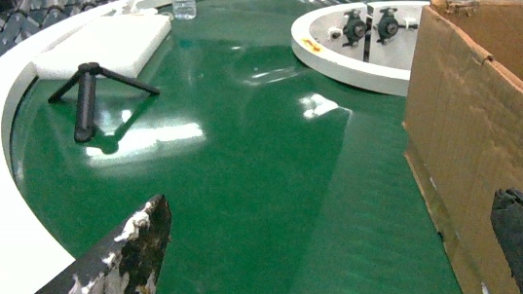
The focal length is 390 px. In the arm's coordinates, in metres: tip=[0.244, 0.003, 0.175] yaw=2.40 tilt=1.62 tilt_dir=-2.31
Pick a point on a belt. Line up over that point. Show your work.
Belt: pixel (254, 166)
Going straight down, the gripper lands: below the picture
Offset right in the picture ≈ -0.065 m
Offset up in the picture ≈ 0.336 m
Picture right, in the arm's axes = (cos(yaw), sin(yaw)) = (cos(2.40), sin(2.40)) = (-0.737, 0.675)
Picture up, in the arm's axes = (-sin(yaw), cos(yaw)) = (-0.675, -0.737)
Move = offset right × picture right + offset up × picture up = -0.065 × (-0.737, 0.675) + 0.336 × (-0.675, -0.737) = (-0.179, -0.292) m
Target = tip + move = (0.244, 0.003) + (-0.179, -0.292) = (0.065, -0.289) m
Distance to move = √((-0.179)² + (-0.292)²) = 0.342 m
Already lined up (within 0.02 m)? 0.342 ≥ 0.02, so no
